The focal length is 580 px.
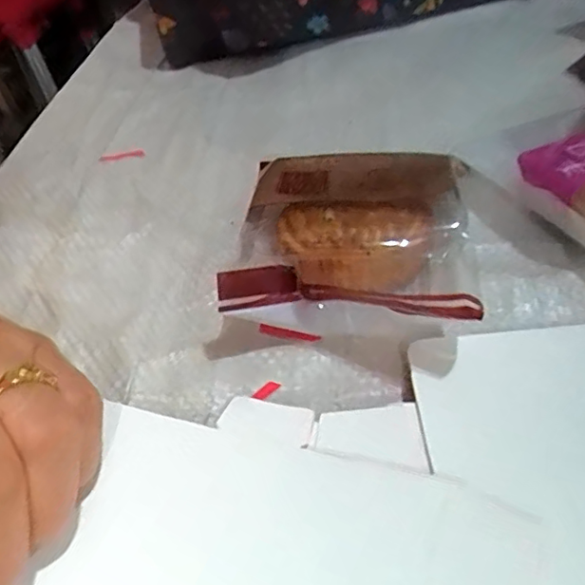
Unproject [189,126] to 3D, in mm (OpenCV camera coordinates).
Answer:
(-66, -106, 375)

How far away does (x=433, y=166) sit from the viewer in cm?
25.9

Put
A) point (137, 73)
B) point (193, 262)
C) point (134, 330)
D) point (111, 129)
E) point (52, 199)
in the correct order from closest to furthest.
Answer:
point (134, 330) < point (193, 262) < point (52, 199) < point (111, 129) < point (137, 73)

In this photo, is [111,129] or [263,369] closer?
[263,369]

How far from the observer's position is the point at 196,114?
0.392 meters

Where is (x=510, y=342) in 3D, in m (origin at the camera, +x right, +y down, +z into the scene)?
(0.080, 0.018, 0.215)

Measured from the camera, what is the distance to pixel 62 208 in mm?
315

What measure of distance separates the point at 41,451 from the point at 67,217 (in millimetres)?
183

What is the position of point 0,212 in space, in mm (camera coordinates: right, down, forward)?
(-156, -43, 312)

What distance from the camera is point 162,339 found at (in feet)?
0.813

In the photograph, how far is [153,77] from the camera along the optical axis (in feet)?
1.443

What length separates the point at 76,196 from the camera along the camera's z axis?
325 mm

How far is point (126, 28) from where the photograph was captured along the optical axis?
510 mm

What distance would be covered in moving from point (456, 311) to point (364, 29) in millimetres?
326

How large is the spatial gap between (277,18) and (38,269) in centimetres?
26.6

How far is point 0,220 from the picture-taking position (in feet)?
0.996

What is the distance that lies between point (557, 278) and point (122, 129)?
27.4cm

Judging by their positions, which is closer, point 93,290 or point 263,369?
point 263,369

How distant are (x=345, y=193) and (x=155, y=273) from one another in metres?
0.098

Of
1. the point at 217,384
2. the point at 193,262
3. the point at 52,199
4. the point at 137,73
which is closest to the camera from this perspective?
the point at 217,384

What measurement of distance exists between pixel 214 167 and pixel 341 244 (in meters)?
0.139

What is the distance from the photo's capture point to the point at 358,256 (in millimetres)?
225

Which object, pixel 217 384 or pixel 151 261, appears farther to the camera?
pixel 151 261
